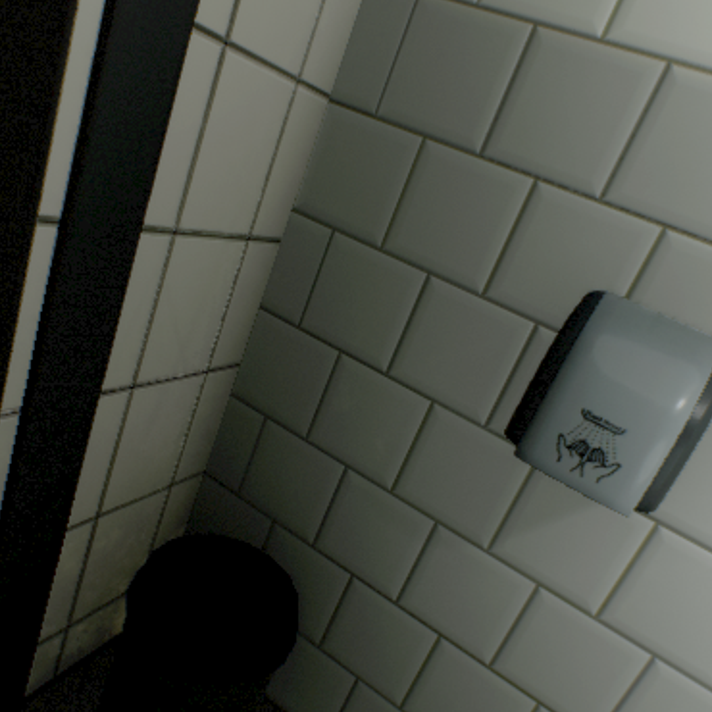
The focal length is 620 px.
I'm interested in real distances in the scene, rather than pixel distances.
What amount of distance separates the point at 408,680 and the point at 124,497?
819 millimetres

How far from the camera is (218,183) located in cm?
120

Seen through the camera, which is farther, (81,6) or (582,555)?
(582,555)

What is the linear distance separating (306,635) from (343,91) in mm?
1342

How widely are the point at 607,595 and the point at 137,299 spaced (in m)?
1.10

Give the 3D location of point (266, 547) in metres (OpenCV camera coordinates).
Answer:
(-0.24, 0.51, 1.62)

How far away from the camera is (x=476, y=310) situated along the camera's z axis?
1.30 meters

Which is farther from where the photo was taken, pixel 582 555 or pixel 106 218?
pixel 582 555

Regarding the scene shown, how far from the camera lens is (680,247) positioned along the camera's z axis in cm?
113

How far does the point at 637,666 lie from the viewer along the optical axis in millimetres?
1241

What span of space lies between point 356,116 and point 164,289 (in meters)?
0.57

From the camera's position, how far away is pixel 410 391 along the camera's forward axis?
4.56 ft

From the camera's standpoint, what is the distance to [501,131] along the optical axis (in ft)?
4.08

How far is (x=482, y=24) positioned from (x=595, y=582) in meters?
1.14

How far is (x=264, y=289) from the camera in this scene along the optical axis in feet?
5.00

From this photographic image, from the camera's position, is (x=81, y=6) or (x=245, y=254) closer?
(x=81, y=6)

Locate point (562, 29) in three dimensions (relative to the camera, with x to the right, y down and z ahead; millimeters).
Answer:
(380, -599, 1178)

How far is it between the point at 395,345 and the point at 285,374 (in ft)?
1.00

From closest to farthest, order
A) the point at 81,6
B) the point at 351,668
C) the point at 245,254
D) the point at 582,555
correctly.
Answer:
the point at 81,6 → the point at 582,555 → the point at 245,254 → the point at 351,668

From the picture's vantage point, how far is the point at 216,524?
169 centimetres

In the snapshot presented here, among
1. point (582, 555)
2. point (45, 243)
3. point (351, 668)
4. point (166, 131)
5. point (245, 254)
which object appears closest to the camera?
point (45, 243)

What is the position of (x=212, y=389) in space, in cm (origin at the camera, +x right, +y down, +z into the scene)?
(-36, 9, 153)

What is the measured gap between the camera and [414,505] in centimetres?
142
